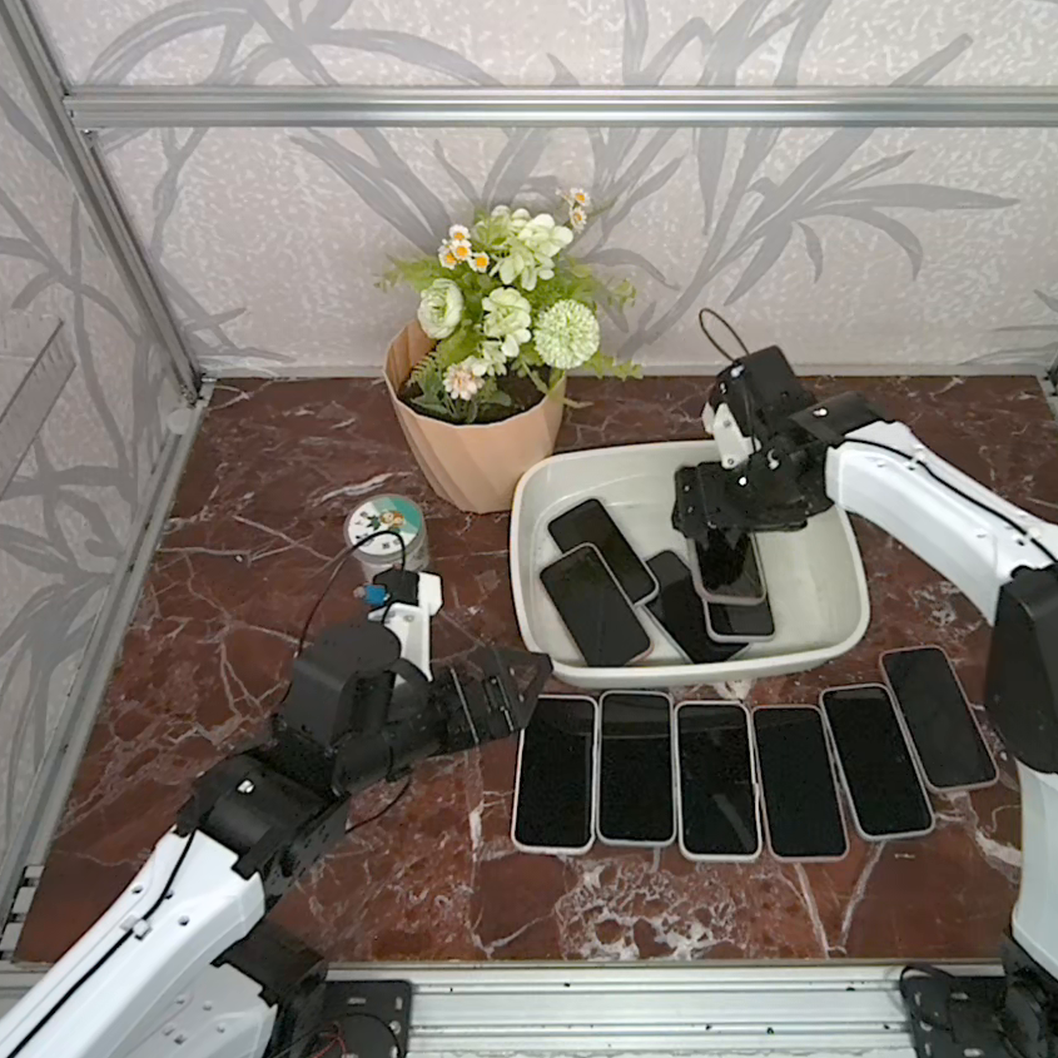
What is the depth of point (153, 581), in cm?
103.2
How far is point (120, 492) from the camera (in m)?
1.115
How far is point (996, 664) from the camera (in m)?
0.558
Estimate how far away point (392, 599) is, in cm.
70.8
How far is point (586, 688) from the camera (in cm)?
94.3
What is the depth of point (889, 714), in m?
0.921
